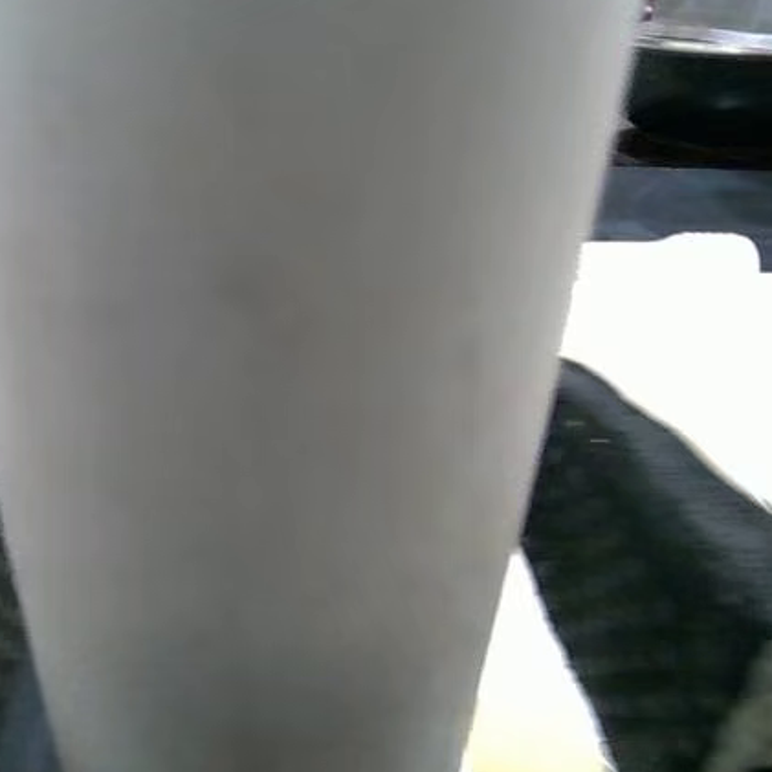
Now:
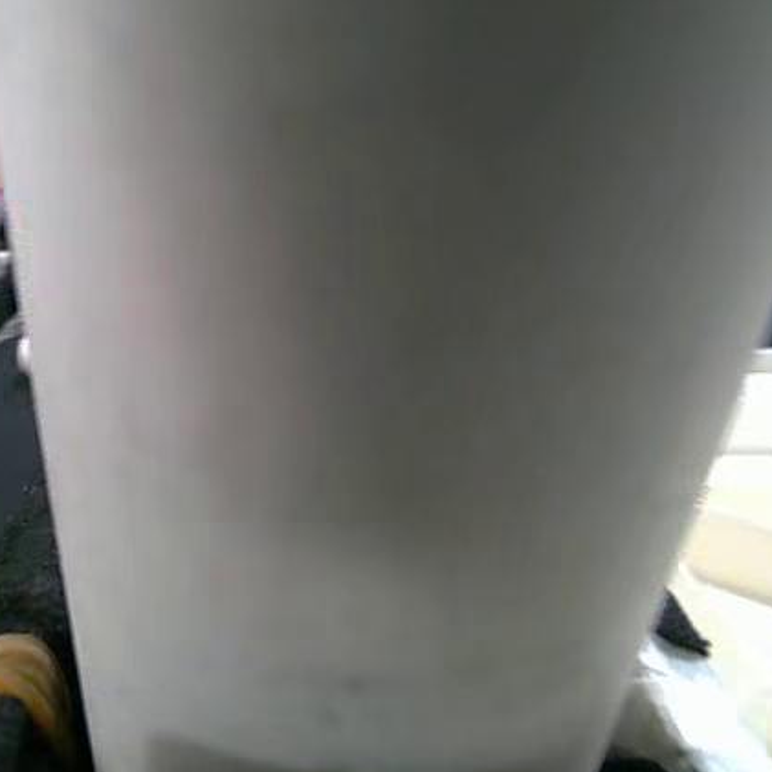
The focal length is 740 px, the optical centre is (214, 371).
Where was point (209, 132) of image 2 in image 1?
out of view
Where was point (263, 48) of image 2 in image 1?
out of view
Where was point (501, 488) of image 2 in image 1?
out of view
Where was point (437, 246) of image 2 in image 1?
out of view
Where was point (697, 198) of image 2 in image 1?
out of view
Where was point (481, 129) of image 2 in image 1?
out of view
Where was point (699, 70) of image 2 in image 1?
out of view
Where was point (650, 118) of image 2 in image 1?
out of view
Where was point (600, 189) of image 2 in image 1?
out of view
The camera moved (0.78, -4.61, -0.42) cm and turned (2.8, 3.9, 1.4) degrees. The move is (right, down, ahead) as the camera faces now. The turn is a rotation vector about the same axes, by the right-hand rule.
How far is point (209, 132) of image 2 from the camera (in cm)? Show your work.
In image 1: out of view, so can't triangulate
Estimated depth ≈ 4.4 cm
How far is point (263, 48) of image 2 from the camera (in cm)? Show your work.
In image 1: out of view, so can't triangulate
Estimated depth ≈ 4.2 cm
